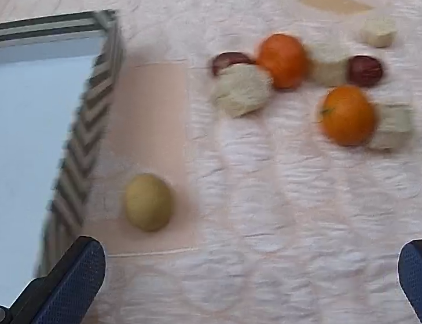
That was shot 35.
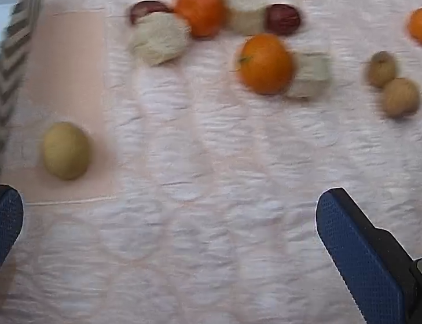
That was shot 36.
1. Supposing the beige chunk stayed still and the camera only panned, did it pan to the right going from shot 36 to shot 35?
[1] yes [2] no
2
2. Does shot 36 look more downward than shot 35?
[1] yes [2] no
1
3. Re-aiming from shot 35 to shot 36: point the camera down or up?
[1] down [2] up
1
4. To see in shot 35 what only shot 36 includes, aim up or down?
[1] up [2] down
2
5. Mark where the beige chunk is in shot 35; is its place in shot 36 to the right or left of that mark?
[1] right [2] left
2
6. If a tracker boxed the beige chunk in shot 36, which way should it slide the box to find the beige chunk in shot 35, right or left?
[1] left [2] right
2
